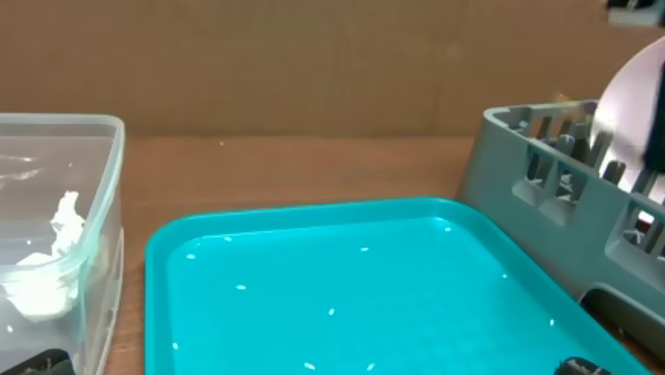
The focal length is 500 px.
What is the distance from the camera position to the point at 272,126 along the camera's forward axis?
2.028ft

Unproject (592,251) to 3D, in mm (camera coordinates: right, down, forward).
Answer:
(194, 48, 375)

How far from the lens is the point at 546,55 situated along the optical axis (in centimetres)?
65.9

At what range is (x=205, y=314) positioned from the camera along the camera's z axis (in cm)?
33.5

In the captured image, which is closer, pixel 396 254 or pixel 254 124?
pixel 396 254

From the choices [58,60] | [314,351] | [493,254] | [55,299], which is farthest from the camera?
[58,60]

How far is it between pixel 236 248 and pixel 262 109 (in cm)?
24.7

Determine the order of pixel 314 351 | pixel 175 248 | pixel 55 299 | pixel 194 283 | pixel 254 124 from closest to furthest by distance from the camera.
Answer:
pixel 55 299, pixel 314 351, pixel 194 283, pixel 175 248, pixel 254 124

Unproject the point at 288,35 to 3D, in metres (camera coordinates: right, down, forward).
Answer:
(-0.051, -0.172, 0.570)

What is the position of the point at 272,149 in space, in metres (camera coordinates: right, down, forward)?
(-0.071, -0.045, 0.587)

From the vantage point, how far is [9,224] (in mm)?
370

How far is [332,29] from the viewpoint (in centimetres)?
57.7

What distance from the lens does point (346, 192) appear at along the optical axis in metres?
0.52

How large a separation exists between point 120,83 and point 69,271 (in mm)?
396

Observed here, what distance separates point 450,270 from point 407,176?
174 mm

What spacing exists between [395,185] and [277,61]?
0.656 feet

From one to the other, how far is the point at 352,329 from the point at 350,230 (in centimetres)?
12.3

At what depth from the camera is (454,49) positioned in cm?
62.4

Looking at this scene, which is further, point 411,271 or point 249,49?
point 249,49

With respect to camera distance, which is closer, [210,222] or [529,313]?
[529,313]

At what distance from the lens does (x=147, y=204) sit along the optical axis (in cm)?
45.3

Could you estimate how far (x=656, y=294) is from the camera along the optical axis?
33.7cm

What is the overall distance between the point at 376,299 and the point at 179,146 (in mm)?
317
